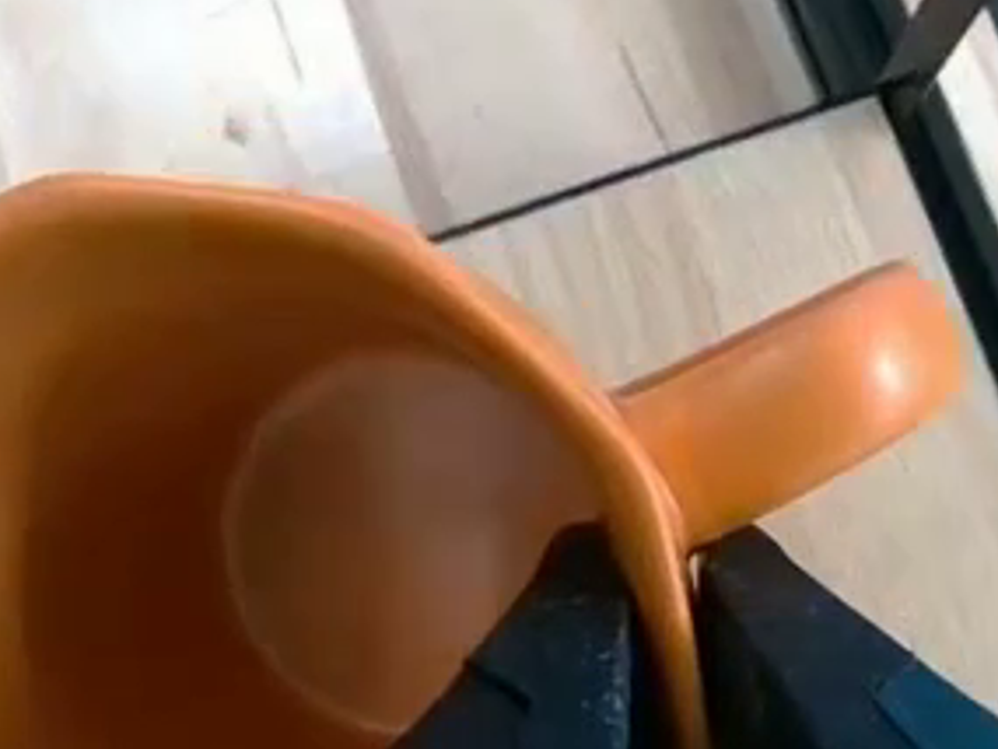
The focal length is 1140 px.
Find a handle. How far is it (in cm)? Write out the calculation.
Position in the image: (807, 397)
Opposite edges: (765, 320), (842, 473)
Span in the image = sqrt((842 - 765)^2 + (473 - 320)^2) = 171 px
Physical span ≈ 1.6 cm
Distance from the camera = focal length * physical span / span in the image = 1140 * 1.6 / 171 = 10.7 cm
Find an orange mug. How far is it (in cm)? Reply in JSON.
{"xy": [106, 554], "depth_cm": 13.1}
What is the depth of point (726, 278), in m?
0.210
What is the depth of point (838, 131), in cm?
21.4
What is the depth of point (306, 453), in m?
0.140
